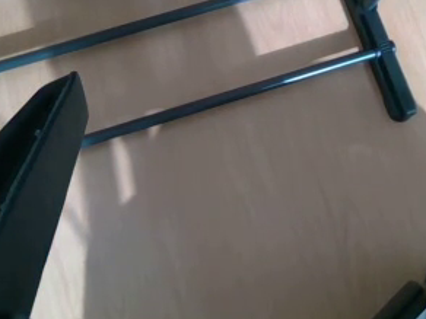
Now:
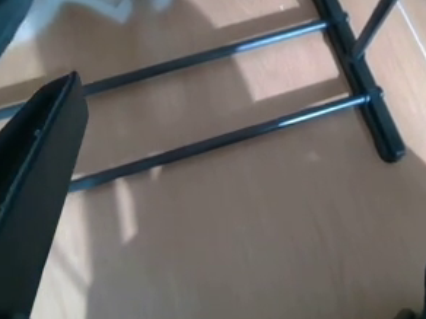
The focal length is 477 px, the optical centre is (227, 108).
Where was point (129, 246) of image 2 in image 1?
[127, 207]
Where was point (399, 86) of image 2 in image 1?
[411, 39]
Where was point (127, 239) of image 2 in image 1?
[125, 199]
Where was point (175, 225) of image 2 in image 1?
[175, 185]
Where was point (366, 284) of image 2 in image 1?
[370, 246]
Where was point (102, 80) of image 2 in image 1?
[95, 34]
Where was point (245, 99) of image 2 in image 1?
[248, 53]
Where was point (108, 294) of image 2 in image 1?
[107, 256]
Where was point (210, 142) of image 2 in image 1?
[211, 99]
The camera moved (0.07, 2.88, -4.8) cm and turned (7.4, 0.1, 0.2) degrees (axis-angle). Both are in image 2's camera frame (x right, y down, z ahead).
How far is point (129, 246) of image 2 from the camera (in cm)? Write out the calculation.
In image 1: (127, 207)
Lens distortion: small
With the camera's turn undone = (127, 207) rotated by (-7.4, -0.1, -0.2) degrees = (123, 274)
Shift in y = 274 - 246 = 28 px
Pixels from centre = 274 - 108 = 166 px
Depth = (focal length × move down - pixels from centre × move ahead) / shift = (477 × 2.88 - 166 × (-4.8)) / 28 = (1373.76 - (-796.8)) / 28 = 2170.56 / 28 = 77.5 cm
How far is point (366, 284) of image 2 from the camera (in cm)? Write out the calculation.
In image 1: (370, 246)
Lens distortion: small
With the camera's turn undone = (370, 246) rotated by (-7.4, -0.1, -0.2) degrees = (376, 315)
Shift in y = 315 - 284 = 31 px
Pixels from centre = 315 - 108 = 207 px
Depth = (focal length × move down - pixels from centre × move ahead) / shift = (477 × 2.88 - 207 × (-4.8)) / 31 = (1373.76 - (-993.6)) / 31 = 2367.36 / 31 = 76.4 cm
